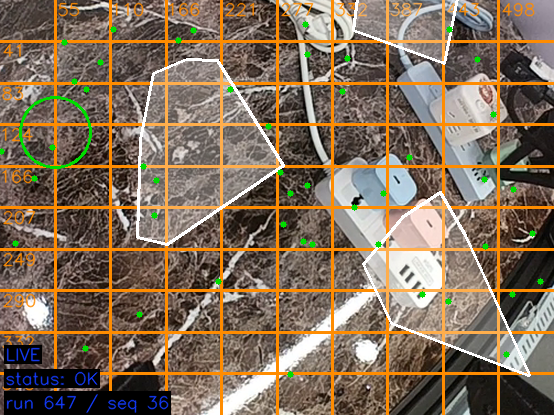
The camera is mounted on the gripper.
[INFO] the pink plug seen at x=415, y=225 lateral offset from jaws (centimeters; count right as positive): 8.5
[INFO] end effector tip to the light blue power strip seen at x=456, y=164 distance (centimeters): 36.8
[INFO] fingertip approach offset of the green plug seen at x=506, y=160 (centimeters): 28.3
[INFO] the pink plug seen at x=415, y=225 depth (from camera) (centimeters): 30.7
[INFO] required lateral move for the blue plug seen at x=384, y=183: right
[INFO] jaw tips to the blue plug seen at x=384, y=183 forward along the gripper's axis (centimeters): 21.6
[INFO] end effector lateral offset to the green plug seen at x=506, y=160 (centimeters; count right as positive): 20.5
